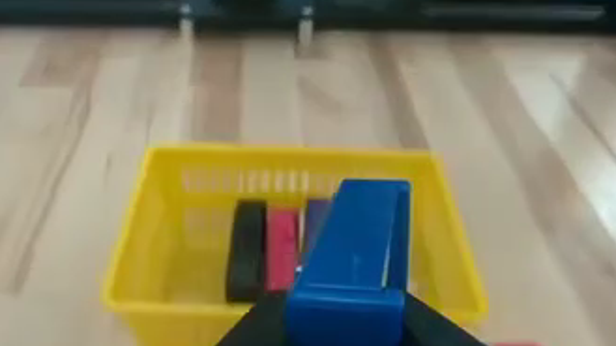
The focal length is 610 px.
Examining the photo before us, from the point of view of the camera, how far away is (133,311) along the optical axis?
0.744ft

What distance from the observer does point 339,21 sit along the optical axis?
0.579m

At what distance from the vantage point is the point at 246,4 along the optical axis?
0.552m

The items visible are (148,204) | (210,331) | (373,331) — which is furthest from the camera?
(148,204)

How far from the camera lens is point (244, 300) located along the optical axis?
0.883 feet

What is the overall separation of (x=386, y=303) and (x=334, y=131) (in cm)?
36.2

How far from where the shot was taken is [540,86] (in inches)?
20.16

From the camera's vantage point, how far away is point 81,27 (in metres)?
0.559

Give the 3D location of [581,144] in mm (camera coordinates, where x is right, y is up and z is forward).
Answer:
(197, 20, 446)

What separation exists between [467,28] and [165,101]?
11.88 inches

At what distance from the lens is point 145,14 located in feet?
1.831

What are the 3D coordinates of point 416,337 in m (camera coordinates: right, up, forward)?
(0.015, -0.023, 0.082)

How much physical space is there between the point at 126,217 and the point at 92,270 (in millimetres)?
70

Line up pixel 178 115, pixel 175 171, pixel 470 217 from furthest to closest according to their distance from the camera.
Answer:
1. pixel 178 115
2. pixel 470 217
3. pixel 175 171

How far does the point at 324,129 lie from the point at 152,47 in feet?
0.626

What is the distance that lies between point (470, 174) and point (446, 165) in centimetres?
1.7

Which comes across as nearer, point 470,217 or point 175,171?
point 175,171

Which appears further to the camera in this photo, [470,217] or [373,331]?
[470,217]

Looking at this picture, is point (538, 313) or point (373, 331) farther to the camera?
point (538, 313)

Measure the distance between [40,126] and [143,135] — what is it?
0.075m

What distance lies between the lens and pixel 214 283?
316 millimetres

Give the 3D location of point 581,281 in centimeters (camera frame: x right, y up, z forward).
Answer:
(14.9, -6.0, 33.5)

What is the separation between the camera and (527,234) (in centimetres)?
36.3
